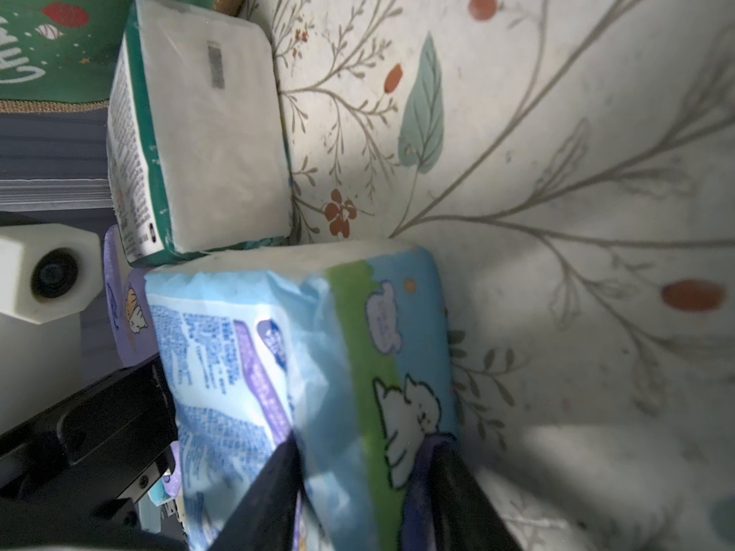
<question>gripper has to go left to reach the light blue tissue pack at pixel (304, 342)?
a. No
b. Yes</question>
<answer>b</answer>
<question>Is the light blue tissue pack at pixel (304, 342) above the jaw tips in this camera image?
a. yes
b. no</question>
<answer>a</answer>
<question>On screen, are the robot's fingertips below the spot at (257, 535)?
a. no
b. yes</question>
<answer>a</answer>
